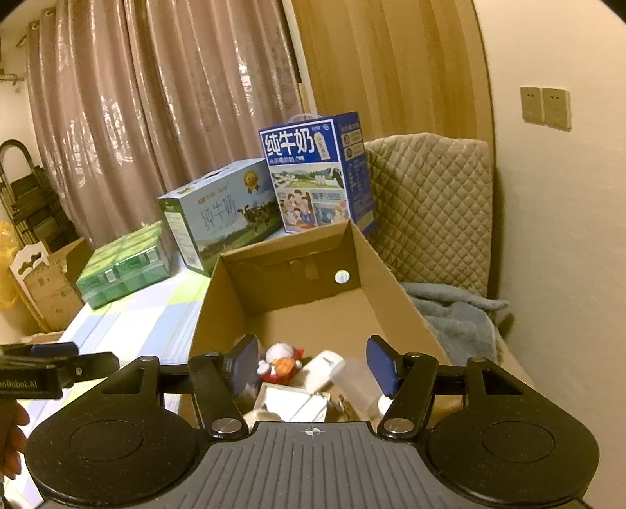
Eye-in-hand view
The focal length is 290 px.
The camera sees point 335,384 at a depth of 35 cm.
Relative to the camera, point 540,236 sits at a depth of 58 cm.
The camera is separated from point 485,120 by 64 cm.
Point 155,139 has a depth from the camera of 131 cm.
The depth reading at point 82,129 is 127 cm.
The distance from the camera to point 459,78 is 59 cm.
